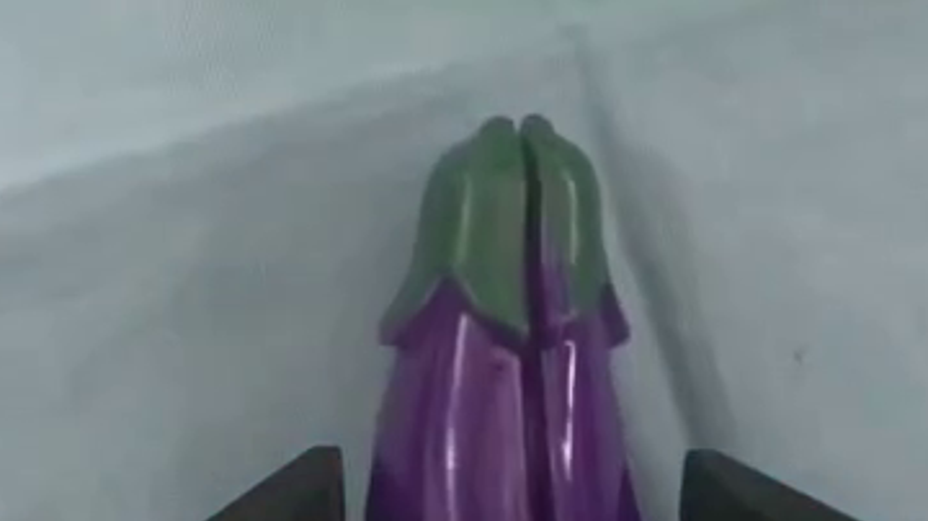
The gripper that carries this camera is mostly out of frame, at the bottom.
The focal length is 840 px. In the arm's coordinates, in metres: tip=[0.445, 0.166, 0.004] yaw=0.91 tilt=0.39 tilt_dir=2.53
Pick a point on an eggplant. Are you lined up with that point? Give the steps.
Eggplant: at (506, 460)
Where the gripper would land: (531, 494)
Error right in the image ≈ -0.004 m
Error up in the image ≈ 0.006 m
Image right, in the arm's axes = (cos(yaw), sin(yaw)) = (cos(0.91), sin(0.91)) = (0.614, 0.790)
Image up, in the arm's axes = (-sin(yaw), cos(yaw)) = (-0.790, 0.614)
Move = error right × image right + error up × image up = -0.004 × (0.614, 0.790) + 0.006 × (-0.790, 0.614) = (-0.007, 0.001) m
Target = tip + move = (0.445, 0.166) + (-0.007, 0.001) = (0.438, 0.167) m
Distance to move = √((-0.007)² + 0.001²) = 0.007 m
Lined up (within 0.02 m)? 0.007 < 0.02, so yes
